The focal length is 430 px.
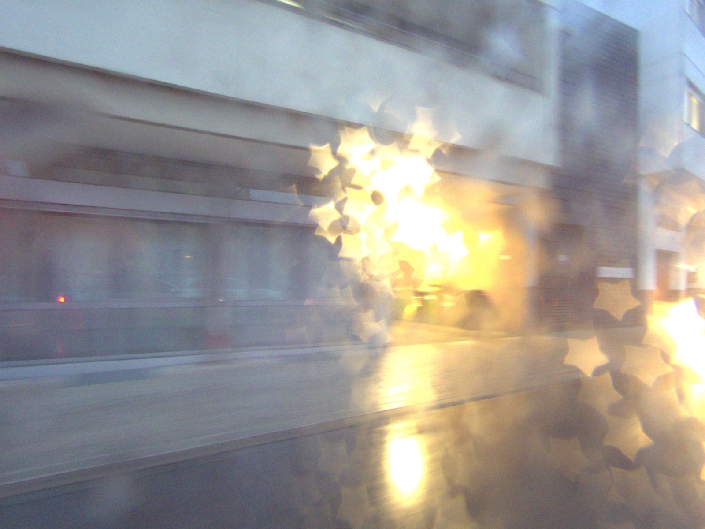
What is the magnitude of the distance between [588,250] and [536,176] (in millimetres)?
4621

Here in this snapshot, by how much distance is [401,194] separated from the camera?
33.0 feet

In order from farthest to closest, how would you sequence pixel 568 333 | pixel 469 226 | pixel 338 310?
pixel 469 226 > pixel 568 333 > pixel 338 310

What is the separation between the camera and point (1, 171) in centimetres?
569

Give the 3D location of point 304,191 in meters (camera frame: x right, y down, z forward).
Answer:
(-0.89, -1.30, 7.98)

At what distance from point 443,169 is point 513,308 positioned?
195 inches

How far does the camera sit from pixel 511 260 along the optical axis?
11.1m

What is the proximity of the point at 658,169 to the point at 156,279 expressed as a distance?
13774 mm

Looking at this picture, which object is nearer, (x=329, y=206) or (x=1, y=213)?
(x=1, y=213)

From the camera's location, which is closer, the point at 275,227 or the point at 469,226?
the point at 275,227

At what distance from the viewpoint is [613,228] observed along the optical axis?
1241 cm

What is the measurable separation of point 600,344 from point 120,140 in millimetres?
9557

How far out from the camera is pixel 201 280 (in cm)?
704

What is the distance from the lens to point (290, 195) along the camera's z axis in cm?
806

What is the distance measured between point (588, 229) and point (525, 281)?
2769 millimetres

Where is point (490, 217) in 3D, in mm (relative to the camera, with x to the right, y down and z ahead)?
(3707, -1223, 11721)

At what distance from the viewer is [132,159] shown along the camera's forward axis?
6769 mm

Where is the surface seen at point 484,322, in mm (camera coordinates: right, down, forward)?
(3541, 1482, 11712)

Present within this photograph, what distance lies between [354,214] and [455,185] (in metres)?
2.30

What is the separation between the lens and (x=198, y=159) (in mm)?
6921

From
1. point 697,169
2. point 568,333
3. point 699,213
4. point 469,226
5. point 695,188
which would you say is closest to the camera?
point 568,333

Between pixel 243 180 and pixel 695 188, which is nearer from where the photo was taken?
pixel 243 180

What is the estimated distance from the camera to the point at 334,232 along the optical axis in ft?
27.7
